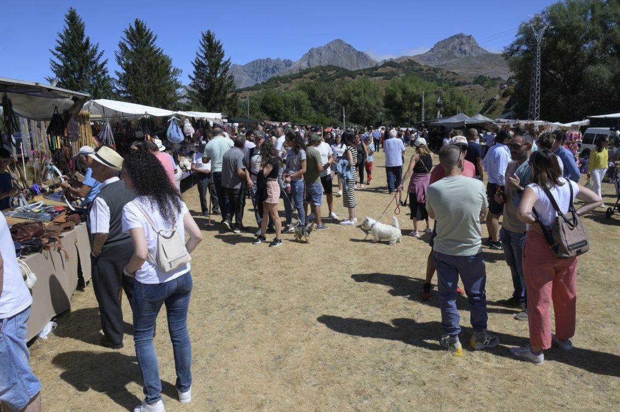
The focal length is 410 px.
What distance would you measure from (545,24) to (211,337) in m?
46.0

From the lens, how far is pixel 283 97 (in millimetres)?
77688

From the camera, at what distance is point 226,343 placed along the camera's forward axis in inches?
153

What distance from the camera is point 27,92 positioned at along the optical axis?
505 centimetres

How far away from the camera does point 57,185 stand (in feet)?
24.9

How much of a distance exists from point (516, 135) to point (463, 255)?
2329mm

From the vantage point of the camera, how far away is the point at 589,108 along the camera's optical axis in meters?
37.3

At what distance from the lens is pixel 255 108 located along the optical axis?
76.2m

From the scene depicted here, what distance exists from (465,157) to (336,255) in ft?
9.95

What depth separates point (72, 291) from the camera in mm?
4703

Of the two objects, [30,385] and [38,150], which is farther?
[38,150]

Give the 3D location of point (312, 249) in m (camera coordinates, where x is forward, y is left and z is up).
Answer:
(6.63, -0.04, -0.71)

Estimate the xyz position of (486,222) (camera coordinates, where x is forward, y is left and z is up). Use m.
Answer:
(6.65, -2.88, -0.27)

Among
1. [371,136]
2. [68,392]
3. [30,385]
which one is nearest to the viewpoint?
[30,385]

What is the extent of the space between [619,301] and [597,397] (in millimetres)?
2122

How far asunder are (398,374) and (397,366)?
112 mm

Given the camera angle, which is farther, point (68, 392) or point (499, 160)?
point (499, 160)

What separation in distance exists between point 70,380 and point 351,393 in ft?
7.41

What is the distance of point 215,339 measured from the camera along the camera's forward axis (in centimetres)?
395

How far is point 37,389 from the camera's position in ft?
7.69

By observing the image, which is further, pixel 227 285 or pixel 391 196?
pixel 391 196

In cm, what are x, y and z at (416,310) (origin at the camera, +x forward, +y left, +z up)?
(443, -115, -114)

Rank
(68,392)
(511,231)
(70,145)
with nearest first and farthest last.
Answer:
1. (68,392)
2. (511,231)
3. (70,145)
